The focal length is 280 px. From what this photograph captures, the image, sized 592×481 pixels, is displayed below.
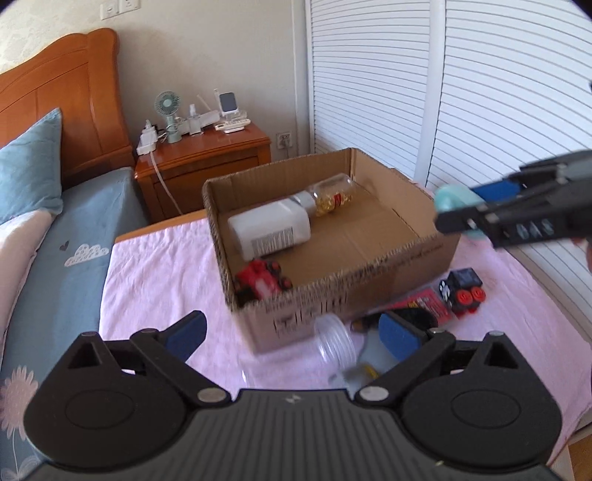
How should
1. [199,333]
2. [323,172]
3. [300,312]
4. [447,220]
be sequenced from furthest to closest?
[323,172]
[300,312]
[447,220]
[199,333]

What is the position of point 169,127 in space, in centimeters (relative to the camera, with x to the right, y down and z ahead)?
(-47.8, -47.0, 92.6)

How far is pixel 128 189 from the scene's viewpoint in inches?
29.93

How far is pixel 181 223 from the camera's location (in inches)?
16.73

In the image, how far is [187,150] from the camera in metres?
0.86

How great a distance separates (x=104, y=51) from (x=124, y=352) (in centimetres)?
116.0

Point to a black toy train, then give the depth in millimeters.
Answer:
(462, 292), 253 millimeters

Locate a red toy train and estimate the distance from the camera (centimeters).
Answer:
[262,281], 25.9 centimeters

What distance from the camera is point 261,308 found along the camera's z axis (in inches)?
8.07

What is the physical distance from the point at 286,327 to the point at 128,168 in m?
0.94

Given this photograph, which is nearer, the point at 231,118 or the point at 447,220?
the point at 447,220

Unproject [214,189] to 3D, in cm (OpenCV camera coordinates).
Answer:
(-11.4, -8.6, 39.0)

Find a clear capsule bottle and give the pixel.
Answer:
[333,194]

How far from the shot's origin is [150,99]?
3.091ft

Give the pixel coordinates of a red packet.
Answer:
[425,303]

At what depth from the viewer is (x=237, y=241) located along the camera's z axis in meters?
0.31

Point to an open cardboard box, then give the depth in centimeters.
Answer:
(370, 281), 24.1 centimeters

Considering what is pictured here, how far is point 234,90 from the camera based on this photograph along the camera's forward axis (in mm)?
1094

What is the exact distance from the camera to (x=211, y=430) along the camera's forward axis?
46 millimetres

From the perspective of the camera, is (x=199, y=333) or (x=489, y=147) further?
(x=489, y=147)

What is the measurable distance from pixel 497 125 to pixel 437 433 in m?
0.62

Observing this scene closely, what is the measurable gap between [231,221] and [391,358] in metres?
0.23

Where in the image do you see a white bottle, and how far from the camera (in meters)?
[270,229], 0.306 meters
